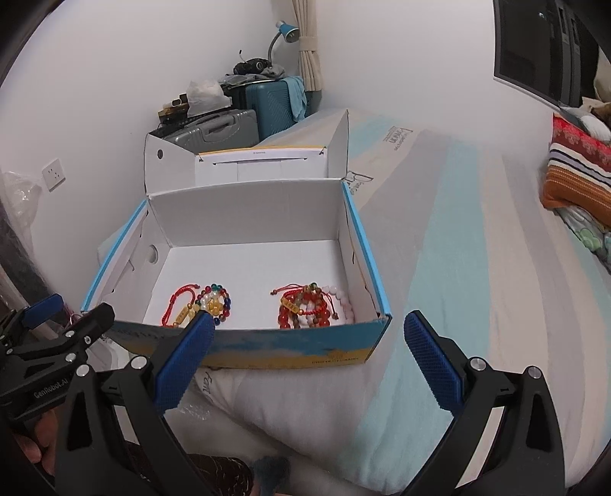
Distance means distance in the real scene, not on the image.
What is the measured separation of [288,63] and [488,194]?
1238mm

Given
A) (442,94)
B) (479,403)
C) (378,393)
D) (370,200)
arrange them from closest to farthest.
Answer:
(479,403) < (378,393) < (370,200) < (442,94)

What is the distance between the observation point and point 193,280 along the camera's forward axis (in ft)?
1.16

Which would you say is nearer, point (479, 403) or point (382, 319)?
point (479, 403)

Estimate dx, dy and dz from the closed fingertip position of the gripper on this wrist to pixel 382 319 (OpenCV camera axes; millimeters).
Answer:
(57, 22, 54)

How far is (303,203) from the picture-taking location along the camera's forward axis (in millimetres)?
367

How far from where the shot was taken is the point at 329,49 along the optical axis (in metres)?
0.96

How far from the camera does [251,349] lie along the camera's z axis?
0.671 feet

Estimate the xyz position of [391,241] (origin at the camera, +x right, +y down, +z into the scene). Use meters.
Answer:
(0.146, -0.014, 0.418)

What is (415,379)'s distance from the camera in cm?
23.6

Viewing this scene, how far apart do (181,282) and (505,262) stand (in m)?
0.63

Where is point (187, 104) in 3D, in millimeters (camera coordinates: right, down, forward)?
(-505, -585, 719)

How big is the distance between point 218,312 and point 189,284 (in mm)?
84

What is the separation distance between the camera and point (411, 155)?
80.0cm

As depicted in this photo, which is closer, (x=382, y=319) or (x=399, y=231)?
(x=382, y=319)

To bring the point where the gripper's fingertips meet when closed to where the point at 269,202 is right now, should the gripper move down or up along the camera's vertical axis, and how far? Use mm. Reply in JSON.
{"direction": "up", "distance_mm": 110}

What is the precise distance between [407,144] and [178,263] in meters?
0.94

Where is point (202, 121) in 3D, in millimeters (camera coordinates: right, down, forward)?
(-434, -503, 759)

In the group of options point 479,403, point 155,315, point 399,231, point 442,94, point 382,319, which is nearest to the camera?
point 479,403

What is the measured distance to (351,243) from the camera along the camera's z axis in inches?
11.76

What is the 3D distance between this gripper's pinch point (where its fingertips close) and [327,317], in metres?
0.17

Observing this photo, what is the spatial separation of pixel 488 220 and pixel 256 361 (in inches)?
24.30

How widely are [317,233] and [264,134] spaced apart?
827mm

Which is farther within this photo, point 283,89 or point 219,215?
point 283,89

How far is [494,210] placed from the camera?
53.1cm

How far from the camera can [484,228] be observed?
18.26 inches

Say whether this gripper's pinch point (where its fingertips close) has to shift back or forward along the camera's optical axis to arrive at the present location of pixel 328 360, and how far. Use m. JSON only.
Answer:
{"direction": "forward", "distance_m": 0.111}
